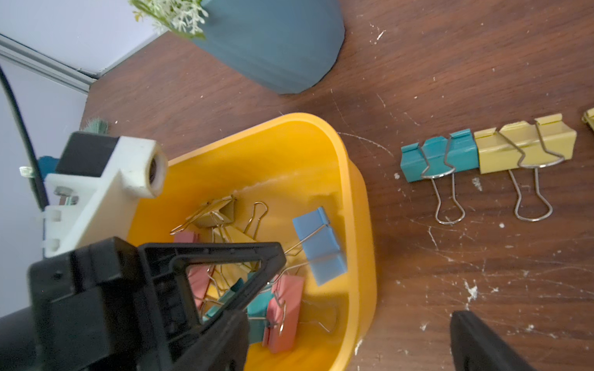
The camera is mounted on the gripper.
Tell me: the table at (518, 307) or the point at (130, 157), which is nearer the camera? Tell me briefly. It looks like the table at (518, 307) is nearer.
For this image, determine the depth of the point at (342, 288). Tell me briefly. 20.2 cm.
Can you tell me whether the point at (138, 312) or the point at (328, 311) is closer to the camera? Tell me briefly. The point at (138, 312) is in front.
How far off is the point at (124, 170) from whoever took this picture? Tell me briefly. Maybe 17.8 cm.
